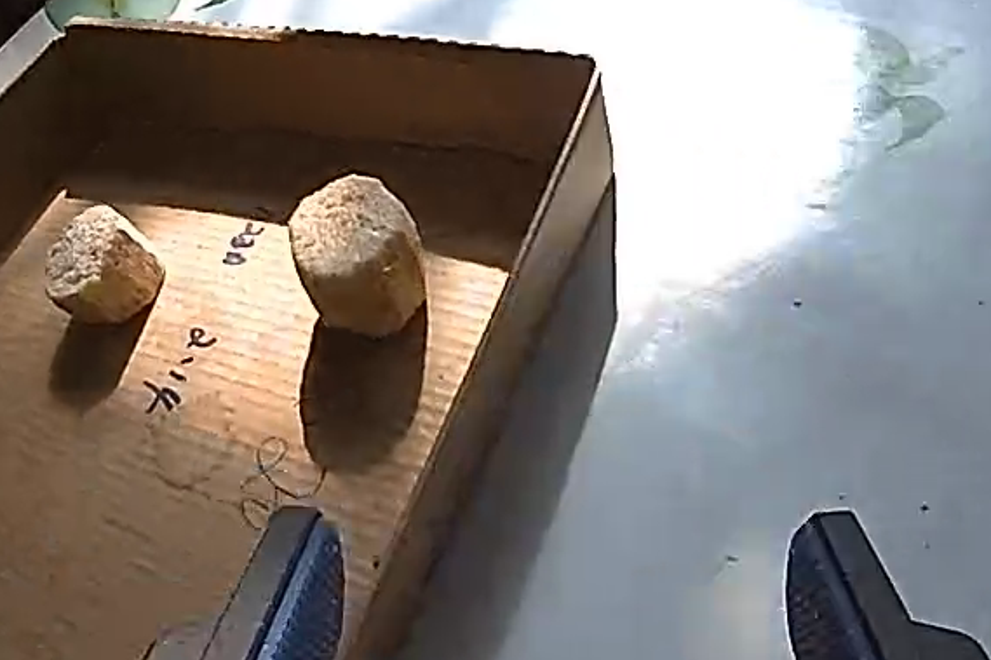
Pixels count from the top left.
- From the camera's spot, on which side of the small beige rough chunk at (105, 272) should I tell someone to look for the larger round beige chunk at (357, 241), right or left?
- right
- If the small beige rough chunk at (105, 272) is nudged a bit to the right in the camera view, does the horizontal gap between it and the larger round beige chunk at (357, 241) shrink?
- yes
